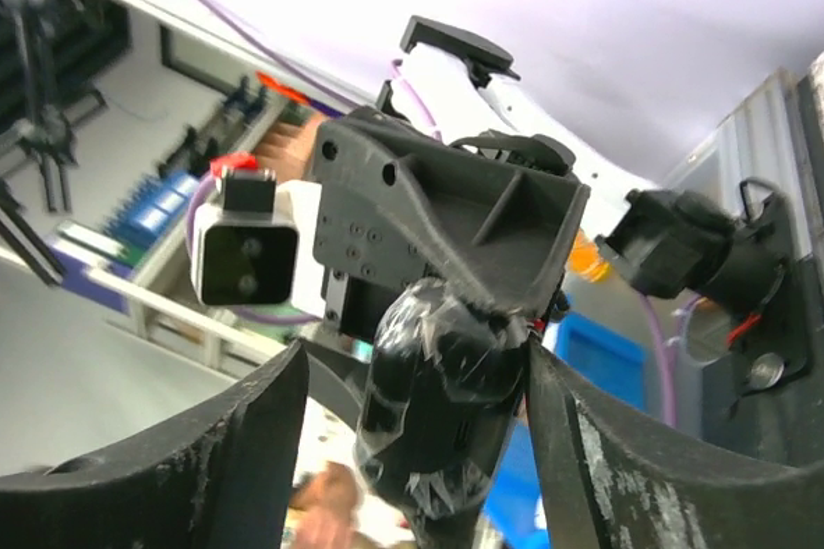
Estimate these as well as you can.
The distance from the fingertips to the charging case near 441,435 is 2.2 cm.
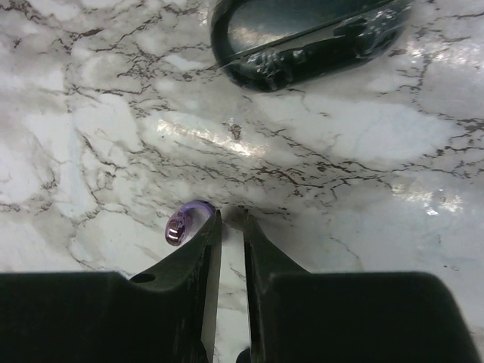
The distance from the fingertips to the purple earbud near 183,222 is 2.6 cm.
